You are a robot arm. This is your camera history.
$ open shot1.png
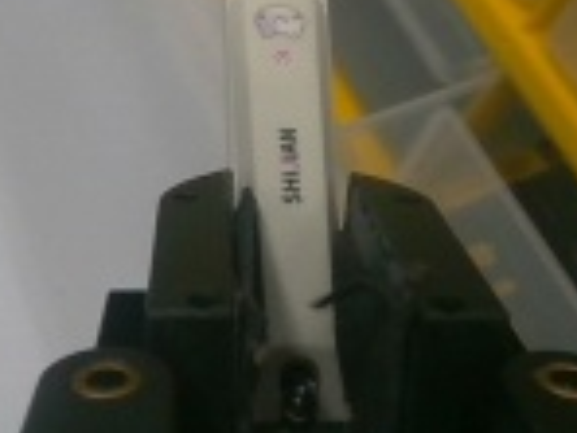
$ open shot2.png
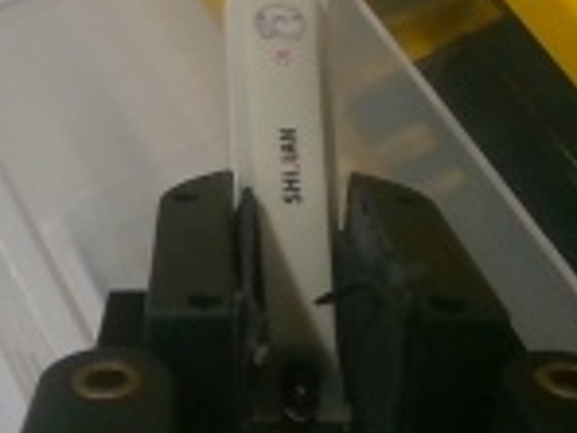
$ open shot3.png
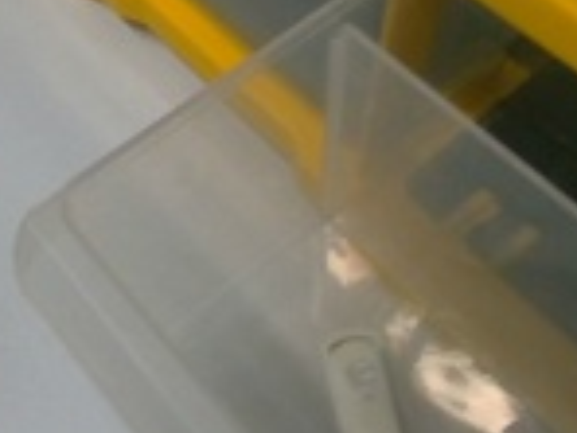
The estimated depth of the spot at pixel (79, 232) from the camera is 5.5 inches.
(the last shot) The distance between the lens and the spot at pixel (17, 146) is 10.8 inches.
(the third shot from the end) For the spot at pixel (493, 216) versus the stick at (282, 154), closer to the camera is the stick at (282, 154).
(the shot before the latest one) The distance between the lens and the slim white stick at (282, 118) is 3.8 inches.
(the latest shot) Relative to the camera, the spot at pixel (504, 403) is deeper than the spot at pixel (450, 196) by 2.0 inches.
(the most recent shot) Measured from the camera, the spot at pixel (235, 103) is 6.3 inches away.
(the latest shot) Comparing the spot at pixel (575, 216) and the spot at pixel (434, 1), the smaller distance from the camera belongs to the spot at pixel (575, 216).
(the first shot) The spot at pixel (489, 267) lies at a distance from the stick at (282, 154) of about 6.1 inches.
